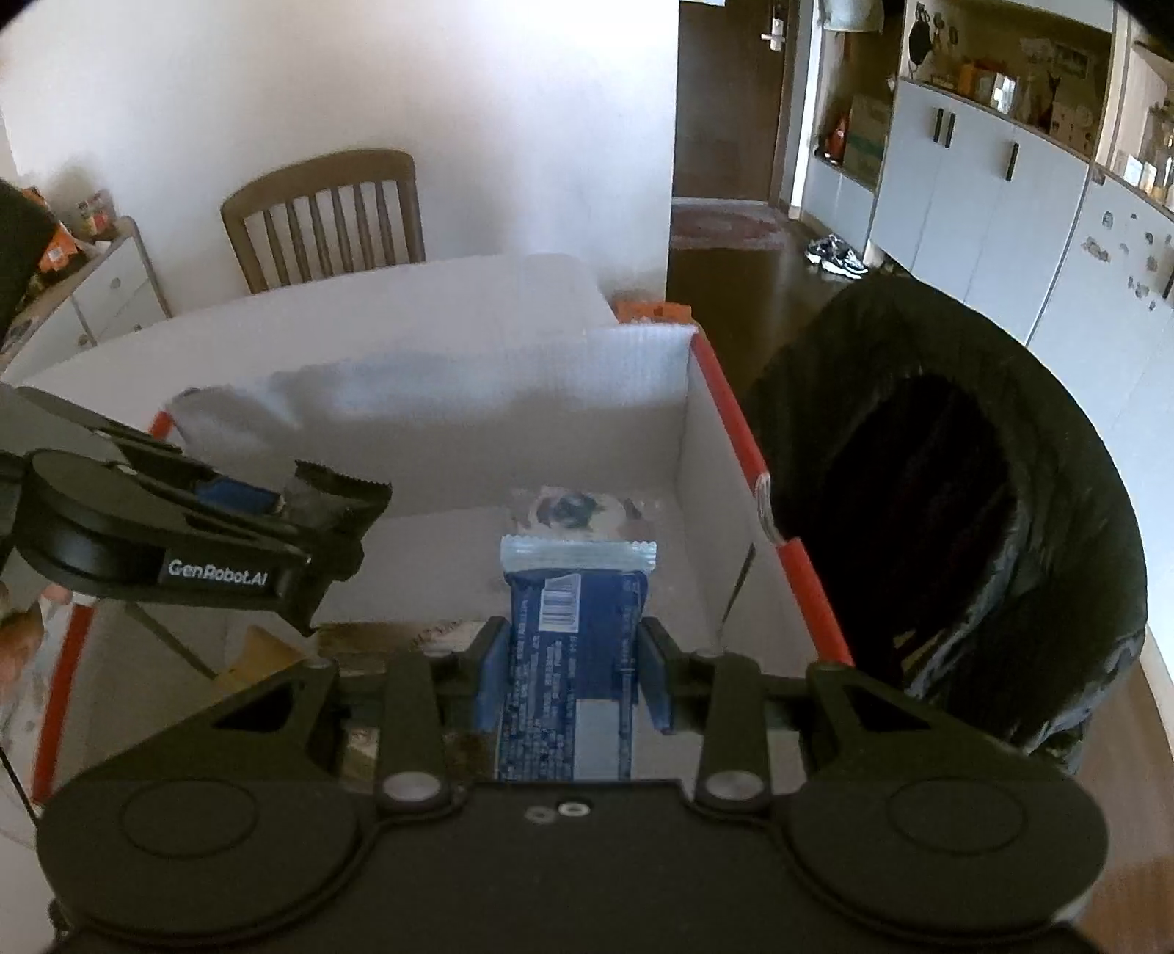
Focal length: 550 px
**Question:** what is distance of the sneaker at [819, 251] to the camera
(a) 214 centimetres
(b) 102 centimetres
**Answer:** a

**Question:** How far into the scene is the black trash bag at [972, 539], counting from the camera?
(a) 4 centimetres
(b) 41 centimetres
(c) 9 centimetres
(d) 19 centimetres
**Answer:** b

